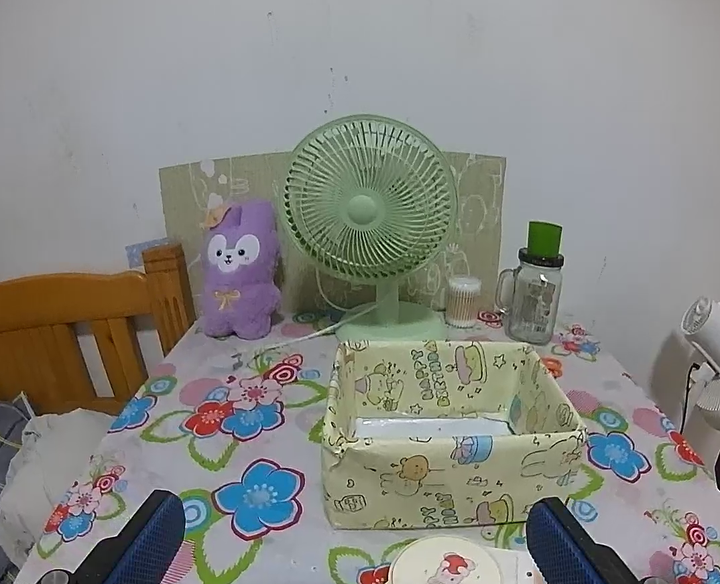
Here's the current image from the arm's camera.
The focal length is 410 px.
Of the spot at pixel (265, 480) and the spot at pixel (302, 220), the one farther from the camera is the spot at pixel (302, 220).
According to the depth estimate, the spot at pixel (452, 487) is two hundred sixty-seven millimetres from the camera.
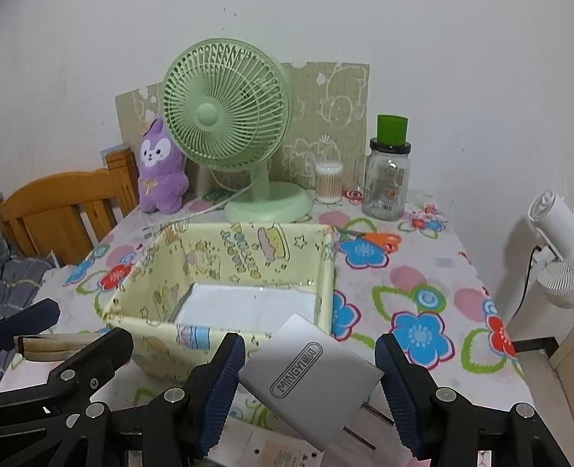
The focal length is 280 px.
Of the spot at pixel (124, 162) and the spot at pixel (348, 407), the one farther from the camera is the spot at pixel (124, 162).
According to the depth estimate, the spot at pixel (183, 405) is sixty-seven millimetres from the camera.
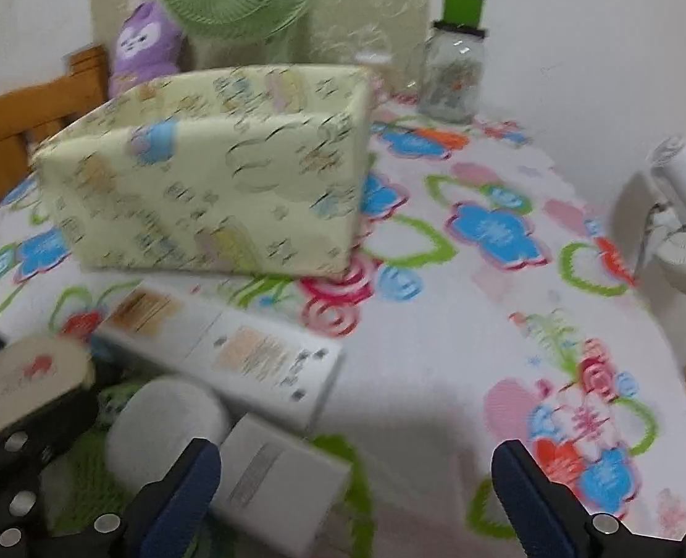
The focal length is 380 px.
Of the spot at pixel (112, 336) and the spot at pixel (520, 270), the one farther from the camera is the spot at pixel (520, 270).
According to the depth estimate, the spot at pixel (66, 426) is one hundred three millimetres from the camera.
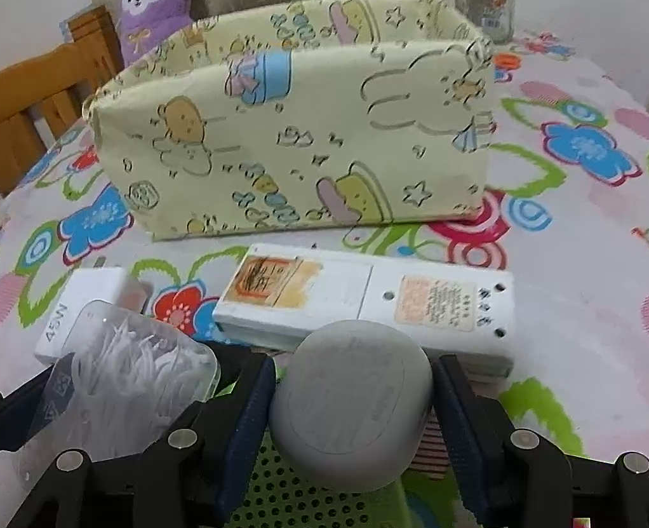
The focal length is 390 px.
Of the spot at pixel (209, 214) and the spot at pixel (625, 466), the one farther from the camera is the spot at pixel (209, 214).
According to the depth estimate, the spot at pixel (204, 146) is one hundred seventy-one millimetres from the camera.
